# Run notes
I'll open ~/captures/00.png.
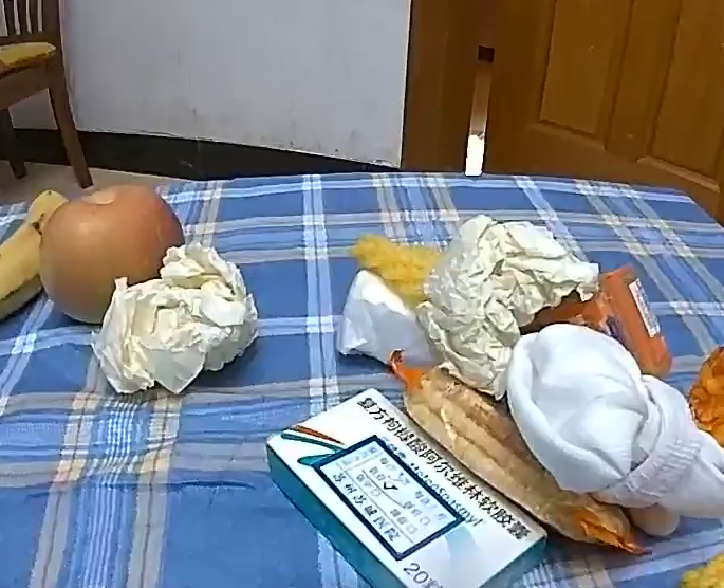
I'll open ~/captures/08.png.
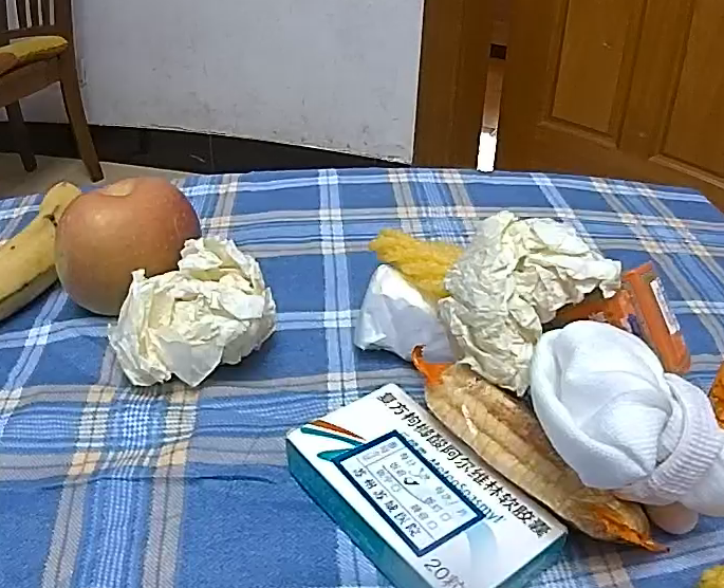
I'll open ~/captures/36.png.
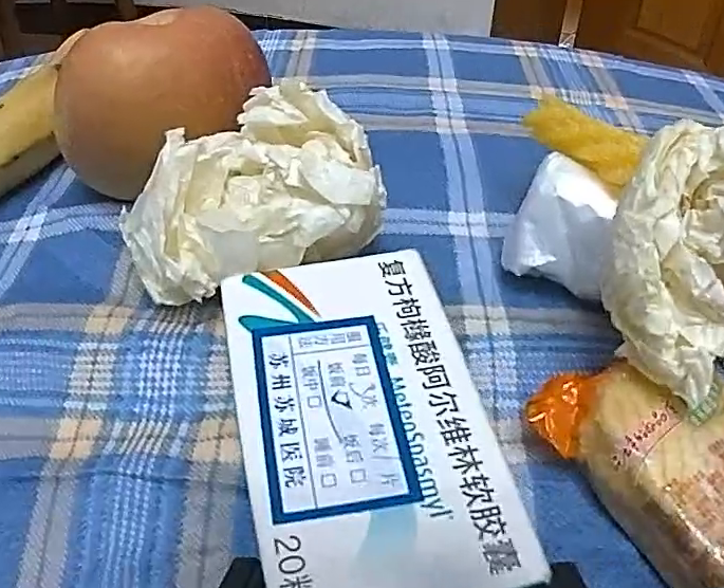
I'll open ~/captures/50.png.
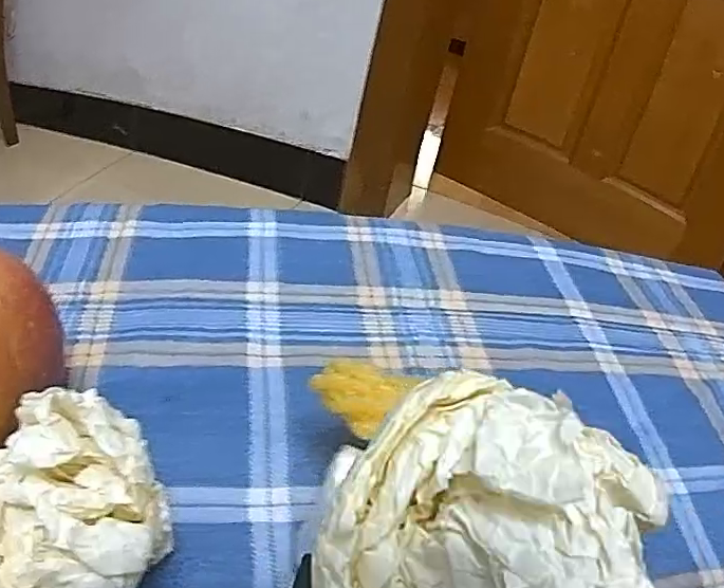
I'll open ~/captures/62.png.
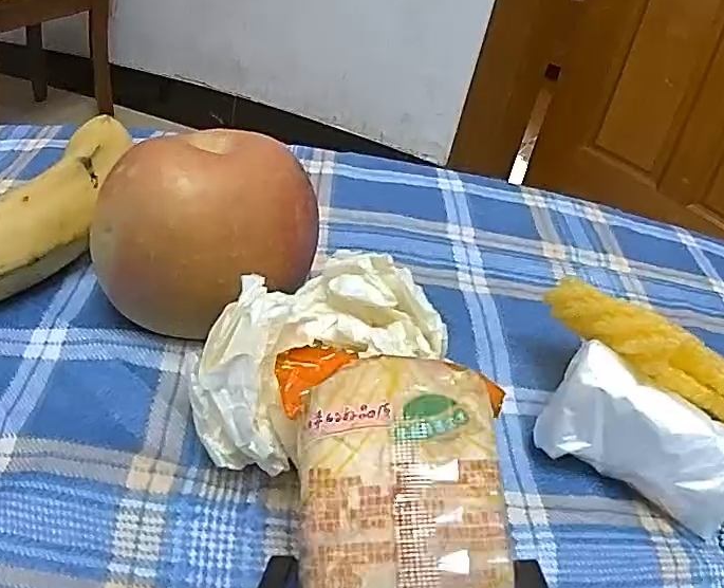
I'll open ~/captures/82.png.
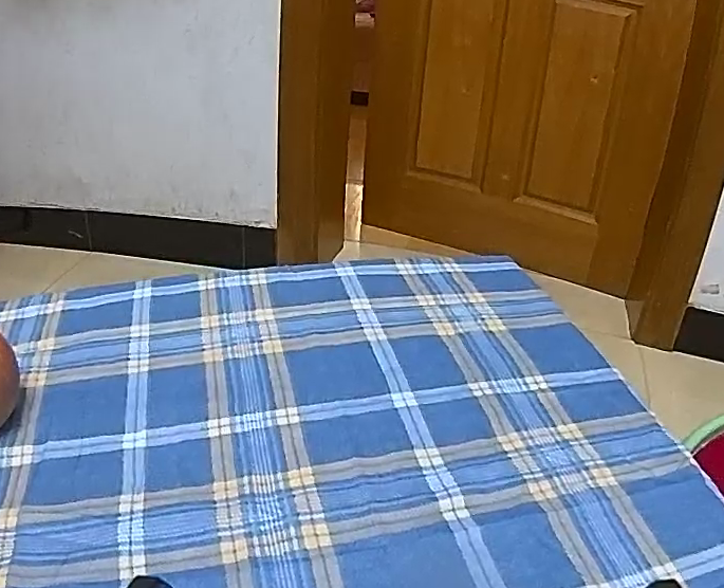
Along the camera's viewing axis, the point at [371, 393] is 368 mm out.
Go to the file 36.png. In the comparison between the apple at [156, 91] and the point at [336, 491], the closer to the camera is the point at [336, 491].
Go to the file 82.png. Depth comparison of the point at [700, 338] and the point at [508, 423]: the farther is the point at [700, 338].
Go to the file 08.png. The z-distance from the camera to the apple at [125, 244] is 277 mm.
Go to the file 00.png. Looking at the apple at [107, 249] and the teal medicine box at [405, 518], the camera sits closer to the teal medicine box.
